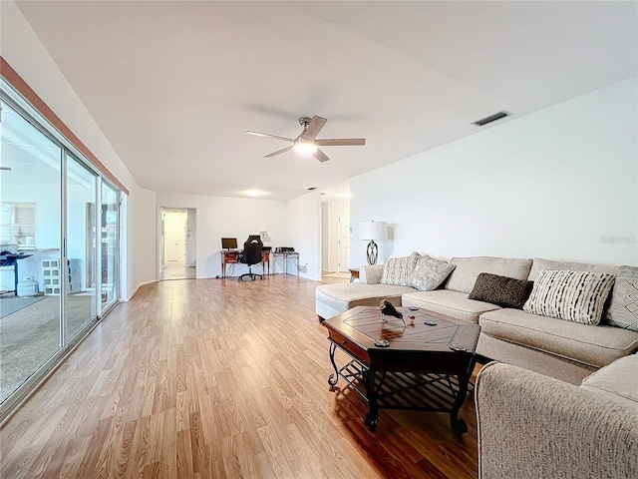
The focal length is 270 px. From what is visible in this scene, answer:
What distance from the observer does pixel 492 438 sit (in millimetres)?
760

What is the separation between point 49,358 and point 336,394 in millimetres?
2406

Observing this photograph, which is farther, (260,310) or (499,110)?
(260,310)

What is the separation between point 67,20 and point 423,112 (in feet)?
9.15

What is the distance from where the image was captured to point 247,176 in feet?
17.9

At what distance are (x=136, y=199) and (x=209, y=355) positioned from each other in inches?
187

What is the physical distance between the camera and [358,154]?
407 centimetres

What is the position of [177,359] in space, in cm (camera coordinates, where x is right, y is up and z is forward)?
(-129, -110, 247)

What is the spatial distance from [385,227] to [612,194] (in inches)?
98.7

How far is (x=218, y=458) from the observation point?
4.50ft

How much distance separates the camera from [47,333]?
103 inches

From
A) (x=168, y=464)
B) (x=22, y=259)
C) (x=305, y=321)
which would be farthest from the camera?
(x=305, y=321)

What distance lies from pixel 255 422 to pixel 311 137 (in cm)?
242

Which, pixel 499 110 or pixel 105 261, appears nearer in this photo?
pixel 499 110

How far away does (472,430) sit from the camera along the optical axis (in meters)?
1.56

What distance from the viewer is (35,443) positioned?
4.76 ft

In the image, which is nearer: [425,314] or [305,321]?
[425,314]

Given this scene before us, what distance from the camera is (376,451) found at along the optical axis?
1.41 meters

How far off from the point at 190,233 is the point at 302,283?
4873mm

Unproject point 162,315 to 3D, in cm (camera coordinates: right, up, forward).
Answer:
(-225, -110, 390)

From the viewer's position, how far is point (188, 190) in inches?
276

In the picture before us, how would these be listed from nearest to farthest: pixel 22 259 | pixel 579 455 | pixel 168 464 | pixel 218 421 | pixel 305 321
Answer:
pixel 579 455 < pixel 168 464 < pixel 218 421 < pixel 22 259 < pixel 305 321

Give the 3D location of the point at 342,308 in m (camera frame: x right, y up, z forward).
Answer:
(0.26, -0.77, 3.02)
